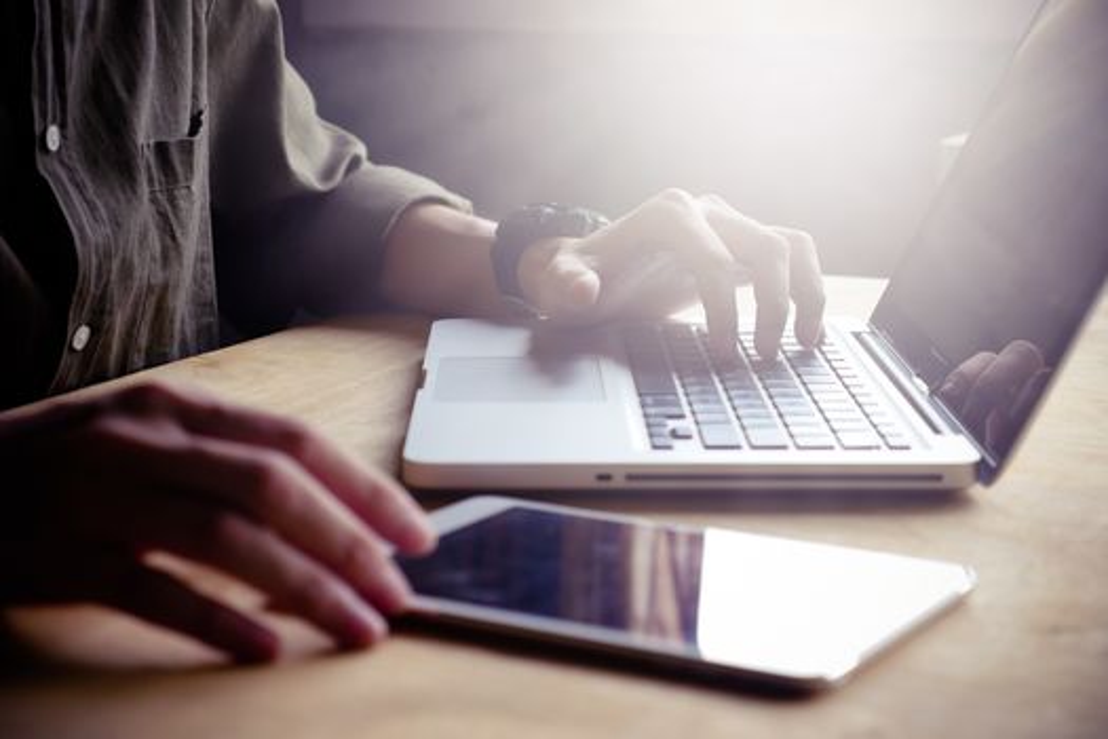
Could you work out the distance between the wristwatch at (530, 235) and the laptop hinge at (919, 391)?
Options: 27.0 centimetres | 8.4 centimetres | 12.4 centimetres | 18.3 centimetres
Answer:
27.0 centimetres
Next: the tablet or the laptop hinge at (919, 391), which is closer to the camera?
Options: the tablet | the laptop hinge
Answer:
the tablet
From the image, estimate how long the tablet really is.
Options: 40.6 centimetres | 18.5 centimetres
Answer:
18.5 centimetres
